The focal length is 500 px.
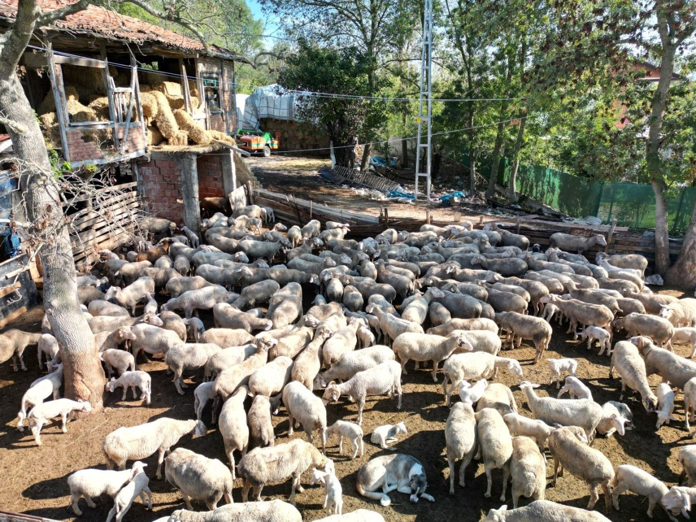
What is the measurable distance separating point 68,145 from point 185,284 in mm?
5345

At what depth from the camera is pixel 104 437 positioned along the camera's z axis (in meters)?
7.55

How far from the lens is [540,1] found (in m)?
17.2

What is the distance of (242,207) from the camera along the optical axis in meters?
18.6

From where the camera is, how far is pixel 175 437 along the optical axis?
7223 mm

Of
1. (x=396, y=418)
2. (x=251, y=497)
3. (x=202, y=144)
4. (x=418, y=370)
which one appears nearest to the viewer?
(x=251, y=497)

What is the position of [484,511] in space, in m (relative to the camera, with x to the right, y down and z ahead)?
(1.79, 3.28, 6.55)

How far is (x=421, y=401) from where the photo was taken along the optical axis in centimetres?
889

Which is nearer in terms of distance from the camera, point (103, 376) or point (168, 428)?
point (168, 428)

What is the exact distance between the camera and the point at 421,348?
9.41 meters

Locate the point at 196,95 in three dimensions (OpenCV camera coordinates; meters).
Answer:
(-6.51, -7.06, 21.45)

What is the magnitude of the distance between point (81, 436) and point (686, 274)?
15.1 m

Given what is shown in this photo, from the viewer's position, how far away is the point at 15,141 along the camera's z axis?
23.1 feet

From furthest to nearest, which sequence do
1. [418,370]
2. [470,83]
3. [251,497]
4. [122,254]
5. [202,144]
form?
[470,83] → [202,144] → [122,254] → [418,370] → [251,497]

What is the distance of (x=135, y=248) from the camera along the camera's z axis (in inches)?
619

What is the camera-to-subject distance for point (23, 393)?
902 cm

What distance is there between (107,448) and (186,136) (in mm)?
13956

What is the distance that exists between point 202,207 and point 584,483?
16.1 meters

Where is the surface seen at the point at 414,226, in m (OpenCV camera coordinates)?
(2.31, -1.20, 17.36)

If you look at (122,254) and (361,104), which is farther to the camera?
(361,104)

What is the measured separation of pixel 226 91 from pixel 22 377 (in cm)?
1710

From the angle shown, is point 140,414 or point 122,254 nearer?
point 140,414

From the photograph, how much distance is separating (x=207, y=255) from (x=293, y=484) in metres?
8.91
